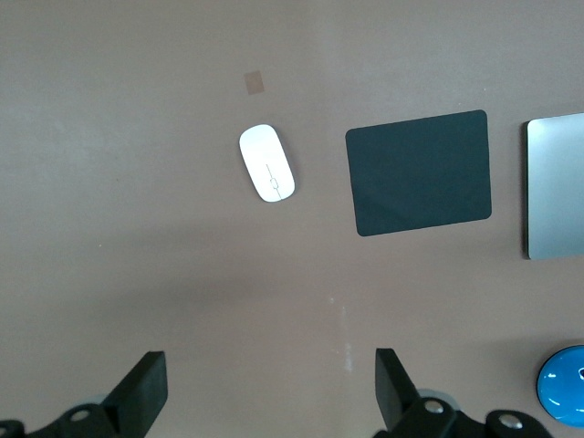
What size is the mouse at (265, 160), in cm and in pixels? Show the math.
True span ≈ 11.2 cm
Edges: (253, 127), (280, 200)
Span in the image = √((280 - 253)² + (200 - 127)²) = 78 px
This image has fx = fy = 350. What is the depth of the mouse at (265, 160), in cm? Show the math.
Depth = focal length × true span / span in the image = 350 × 11.2 / 78 = 50.3 cm
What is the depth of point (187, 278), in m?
0.562
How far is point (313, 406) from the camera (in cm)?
60.4
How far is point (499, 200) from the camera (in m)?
0.532
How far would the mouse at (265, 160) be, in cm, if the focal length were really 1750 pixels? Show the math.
Depth = focal length × true span / span in the image = 1750 × 11.2 / 78 = 251.3 cm
